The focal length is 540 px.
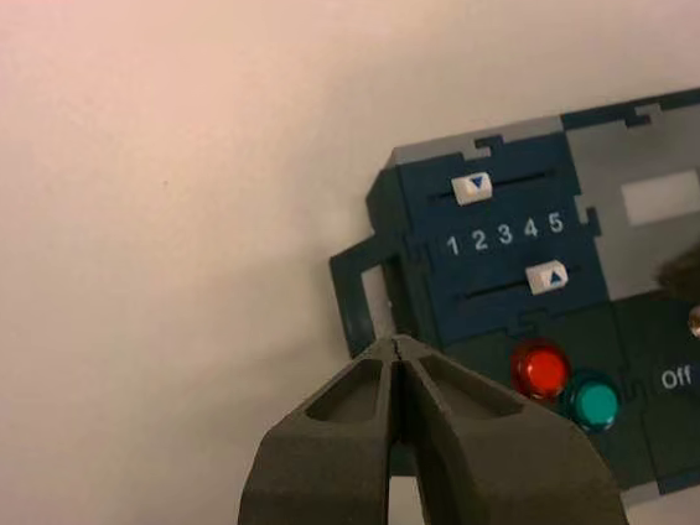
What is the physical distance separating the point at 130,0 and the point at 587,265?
13.87 inches

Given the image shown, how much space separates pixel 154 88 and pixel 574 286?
0.30 m

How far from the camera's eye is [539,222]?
11.62 inches

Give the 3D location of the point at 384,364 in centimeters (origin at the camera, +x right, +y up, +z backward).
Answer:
(0.6, -1.8, -9.5)

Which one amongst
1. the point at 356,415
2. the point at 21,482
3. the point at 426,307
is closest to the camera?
the point at 356,415

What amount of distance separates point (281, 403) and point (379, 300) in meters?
0.10

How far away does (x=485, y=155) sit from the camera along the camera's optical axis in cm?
29.6

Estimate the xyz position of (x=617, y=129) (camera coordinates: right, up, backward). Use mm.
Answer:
(155, 77, -305)

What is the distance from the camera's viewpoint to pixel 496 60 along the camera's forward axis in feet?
1.29

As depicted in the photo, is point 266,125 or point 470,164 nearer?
point 470,164

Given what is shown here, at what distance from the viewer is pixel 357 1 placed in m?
0.39

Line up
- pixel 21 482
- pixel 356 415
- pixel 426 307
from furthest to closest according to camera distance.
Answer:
pixel 21 482, pixel 426 307, pixel 356 415

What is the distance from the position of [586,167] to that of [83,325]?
32.9 cm

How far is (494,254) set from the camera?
292mm

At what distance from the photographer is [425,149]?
11.58 inches

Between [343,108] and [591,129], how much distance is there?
6.54 inches

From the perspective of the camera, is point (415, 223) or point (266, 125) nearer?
point (415, 223)

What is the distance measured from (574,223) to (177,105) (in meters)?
0.27

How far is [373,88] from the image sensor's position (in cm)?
38.5

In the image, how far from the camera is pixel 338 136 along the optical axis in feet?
1.25

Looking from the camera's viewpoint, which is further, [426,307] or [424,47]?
[424,47]

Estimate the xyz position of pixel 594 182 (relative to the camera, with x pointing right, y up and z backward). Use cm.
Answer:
(13.9, 4.6, -30.1)

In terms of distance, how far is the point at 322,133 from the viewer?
0.38 meters
